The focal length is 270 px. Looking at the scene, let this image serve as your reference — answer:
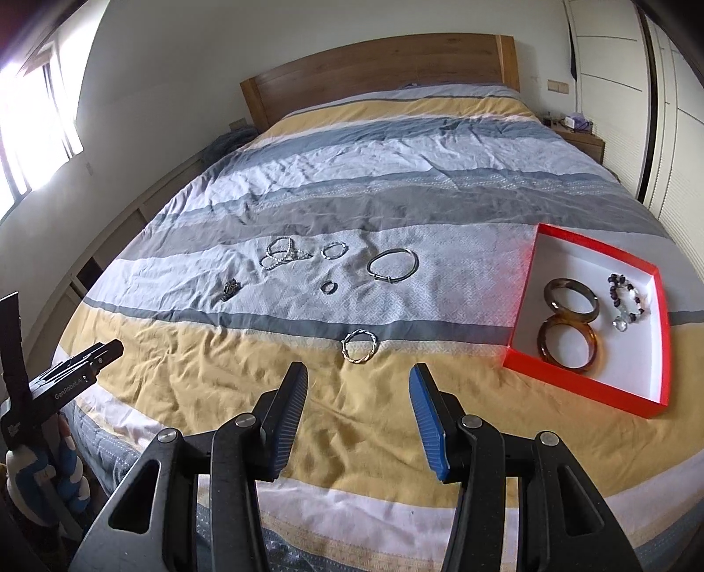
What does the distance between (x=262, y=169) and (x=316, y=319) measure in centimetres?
80.8

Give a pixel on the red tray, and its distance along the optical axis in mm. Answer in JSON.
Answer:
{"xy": [572, 383], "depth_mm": 184}

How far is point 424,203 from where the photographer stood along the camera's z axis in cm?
45.9

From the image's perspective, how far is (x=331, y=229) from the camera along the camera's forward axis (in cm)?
46.0

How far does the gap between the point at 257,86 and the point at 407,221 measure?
1.884 meters

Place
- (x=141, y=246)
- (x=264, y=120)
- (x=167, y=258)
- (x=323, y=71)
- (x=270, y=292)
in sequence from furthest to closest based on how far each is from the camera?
(x=264, y=120) → (x=323, y=71) → (x=141, y=246) → (x=167, y=258) → (x=270, y=292)

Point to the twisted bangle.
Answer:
(360, 346)

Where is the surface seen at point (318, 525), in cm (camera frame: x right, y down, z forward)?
(-3.2, 18.2, 16.2)

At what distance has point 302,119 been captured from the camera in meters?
1.245

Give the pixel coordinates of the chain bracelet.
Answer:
[280, 254]

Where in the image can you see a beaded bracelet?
(627, 299)

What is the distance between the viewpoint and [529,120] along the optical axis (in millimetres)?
849

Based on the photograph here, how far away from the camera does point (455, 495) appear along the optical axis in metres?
0.166

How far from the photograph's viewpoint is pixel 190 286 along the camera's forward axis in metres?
0.448

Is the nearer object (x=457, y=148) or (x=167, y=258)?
(x=167, y=258)

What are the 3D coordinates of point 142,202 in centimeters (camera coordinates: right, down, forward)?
(-138.6, -62.7, 125.2)

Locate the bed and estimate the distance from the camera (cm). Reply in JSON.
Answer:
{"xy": [396, 132], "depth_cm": 85.2}

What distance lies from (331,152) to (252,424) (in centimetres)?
93.0

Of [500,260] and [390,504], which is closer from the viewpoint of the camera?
[390,504]

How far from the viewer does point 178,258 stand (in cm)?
55.7

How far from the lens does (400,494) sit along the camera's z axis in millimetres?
179

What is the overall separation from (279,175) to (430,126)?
0.591 meters
